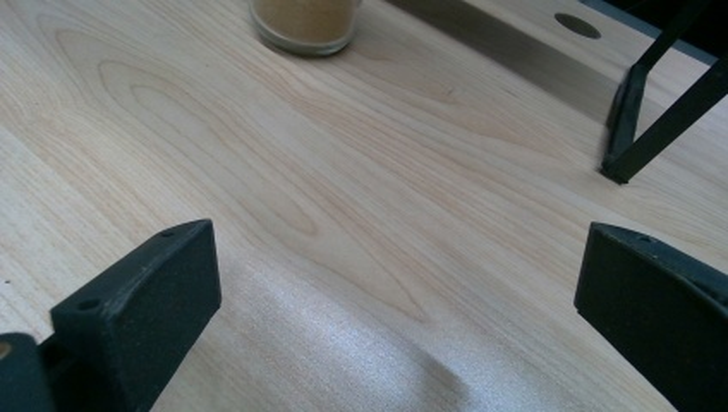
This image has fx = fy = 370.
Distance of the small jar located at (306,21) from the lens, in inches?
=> around 5.9 in
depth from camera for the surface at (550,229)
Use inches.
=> around 5.2 in
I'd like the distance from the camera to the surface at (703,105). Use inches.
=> around 5.0 in
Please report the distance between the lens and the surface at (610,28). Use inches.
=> around 12.2 in
